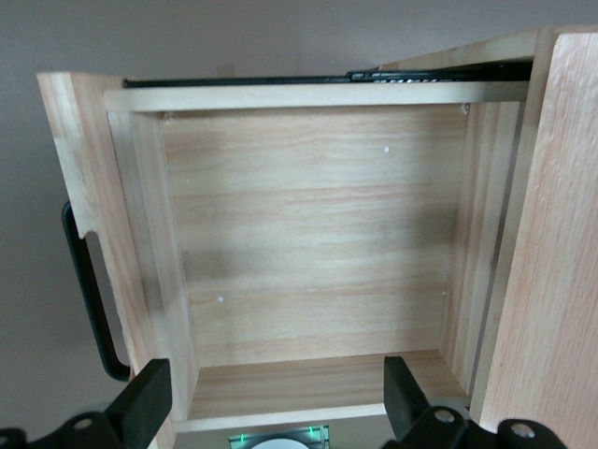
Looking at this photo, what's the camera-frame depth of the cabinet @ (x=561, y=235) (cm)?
roughly 22.4 centimeters
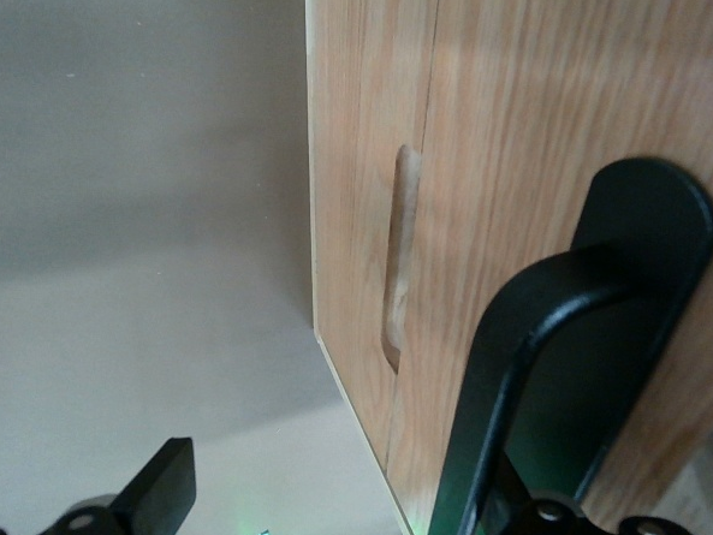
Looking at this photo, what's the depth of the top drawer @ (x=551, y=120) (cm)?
roughly 12.0 centimeters
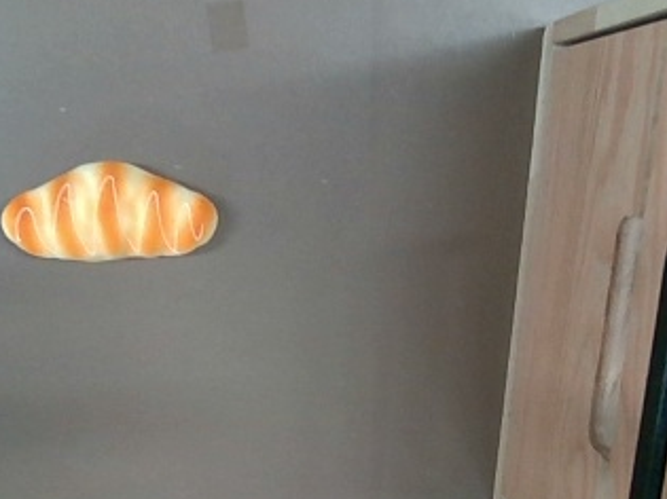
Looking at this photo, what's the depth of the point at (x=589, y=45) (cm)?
roughly 48.7 centimeters
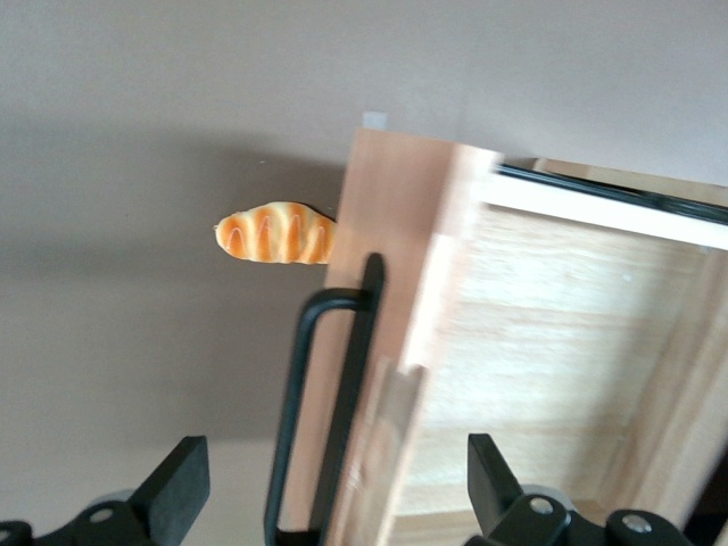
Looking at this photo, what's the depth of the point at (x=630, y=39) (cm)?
roughly 49.9 centimeters
